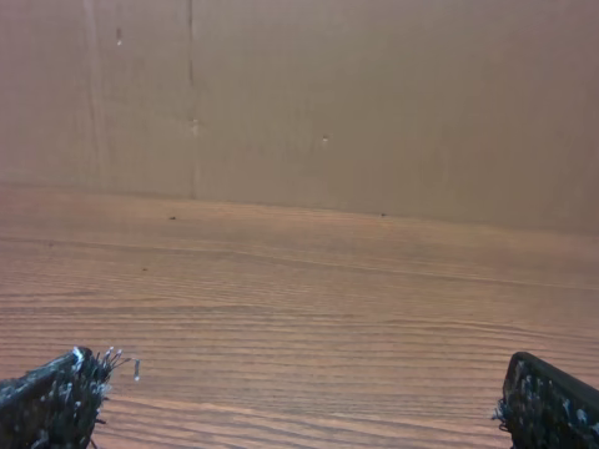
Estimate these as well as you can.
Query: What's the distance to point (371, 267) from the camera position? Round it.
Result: About 49 cm.
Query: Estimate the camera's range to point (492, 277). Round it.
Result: About 48 cm.
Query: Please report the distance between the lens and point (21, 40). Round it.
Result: About 55 cm.
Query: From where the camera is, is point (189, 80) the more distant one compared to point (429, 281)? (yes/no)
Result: Yes.
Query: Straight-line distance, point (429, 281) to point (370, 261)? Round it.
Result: About 8 cm.
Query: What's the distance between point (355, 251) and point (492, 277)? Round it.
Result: About 17 cm.
